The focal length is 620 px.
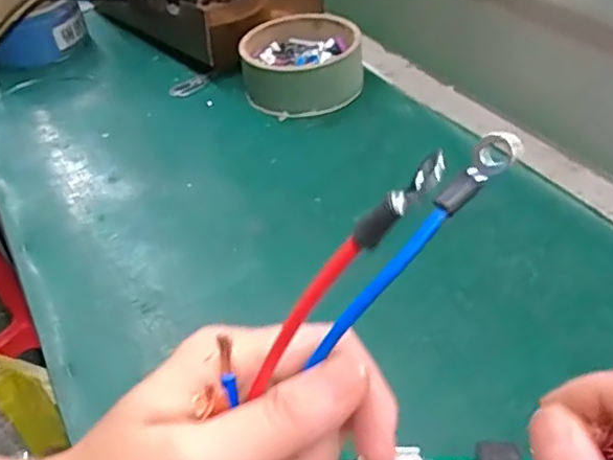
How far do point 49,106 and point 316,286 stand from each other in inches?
24.76

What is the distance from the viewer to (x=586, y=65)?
2.439 feet

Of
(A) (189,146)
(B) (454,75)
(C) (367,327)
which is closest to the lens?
(C) (367,327)

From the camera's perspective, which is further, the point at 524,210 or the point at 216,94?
the point at 216,94

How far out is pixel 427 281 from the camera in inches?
17.00

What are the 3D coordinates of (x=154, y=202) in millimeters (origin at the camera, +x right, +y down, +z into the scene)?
(-130, -24, 531)

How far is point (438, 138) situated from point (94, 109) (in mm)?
367

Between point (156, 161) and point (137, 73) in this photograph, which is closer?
point (156, 161)

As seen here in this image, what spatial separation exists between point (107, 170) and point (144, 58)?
255mm

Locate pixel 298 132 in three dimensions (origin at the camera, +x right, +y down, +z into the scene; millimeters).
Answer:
(-8, -96, 615)

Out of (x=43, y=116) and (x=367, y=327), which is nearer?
(x=367, y=327)

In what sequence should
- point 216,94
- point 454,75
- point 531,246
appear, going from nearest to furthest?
point 531,246 → point 216,94 → point 454,75

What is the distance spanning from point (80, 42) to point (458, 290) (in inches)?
23.58

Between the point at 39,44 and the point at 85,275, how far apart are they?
41.6 centimetres

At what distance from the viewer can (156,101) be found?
67.4cm

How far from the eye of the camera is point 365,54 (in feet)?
2.321

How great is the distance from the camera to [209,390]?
0.601ft

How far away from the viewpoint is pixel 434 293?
428 millimetres

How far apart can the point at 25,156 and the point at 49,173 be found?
0.047 metres

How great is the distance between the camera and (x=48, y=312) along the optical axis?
1.460 ft

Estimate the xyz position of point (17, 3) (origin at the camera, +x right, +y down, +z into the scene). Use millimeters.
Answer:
(-345, -271, 740)

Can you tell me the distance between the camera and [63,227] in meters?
0.521

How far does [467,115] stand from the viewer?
23.99 inches
